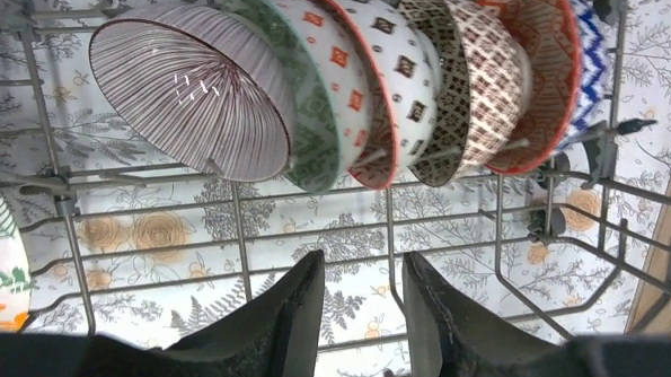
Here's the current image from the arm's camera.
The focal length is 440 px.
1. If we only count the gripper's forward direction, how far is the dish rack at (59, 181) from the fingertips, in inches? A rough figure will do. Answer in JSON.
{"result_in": 4}
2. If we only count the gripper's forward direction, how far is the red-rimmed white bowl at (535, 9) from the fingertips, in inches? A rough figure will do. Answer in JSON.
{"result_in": 7}
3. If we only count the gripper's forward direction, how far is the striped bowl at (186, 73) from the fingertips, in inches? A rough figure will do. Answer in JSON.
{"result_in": 6}
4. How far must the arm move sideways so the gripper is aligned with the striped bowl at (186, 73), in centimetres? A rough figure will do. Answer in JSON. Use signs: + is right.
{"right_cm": -11}
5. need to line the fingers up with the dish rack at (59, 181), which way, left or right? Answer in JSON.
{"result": "left"}
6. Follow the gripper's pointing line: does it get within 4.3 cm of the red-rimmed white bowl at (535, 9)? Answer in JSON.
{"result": false}
